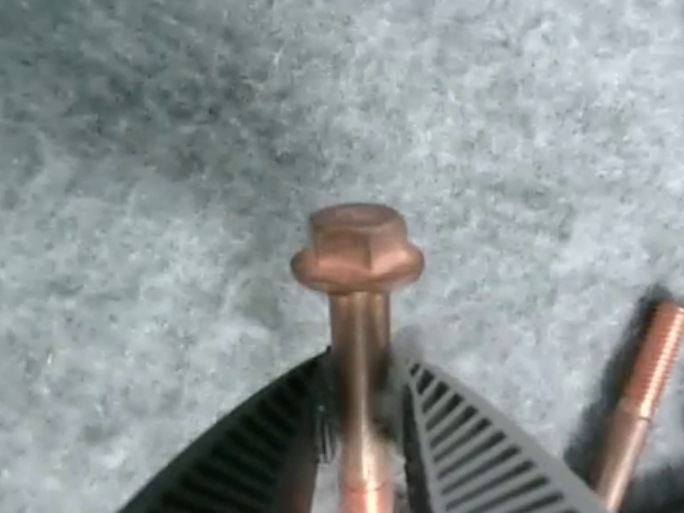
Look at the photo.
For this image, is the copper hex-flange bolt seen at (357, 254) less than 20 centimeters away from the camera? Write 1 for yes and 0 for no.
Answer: 1
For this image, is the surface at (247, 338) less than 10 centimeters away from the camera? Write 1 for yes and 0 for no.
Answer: 0
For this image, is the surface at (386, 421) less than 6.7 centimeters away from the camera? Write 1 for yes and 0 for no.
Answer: 0
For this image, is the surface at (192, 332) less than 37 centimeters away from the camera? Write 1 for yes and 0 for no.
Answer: 1
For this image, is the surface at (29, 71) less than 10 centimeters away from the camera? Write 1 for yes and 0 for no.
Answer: 0
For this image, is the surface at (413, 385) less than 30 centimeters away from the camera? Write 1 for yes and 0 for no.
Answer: 1
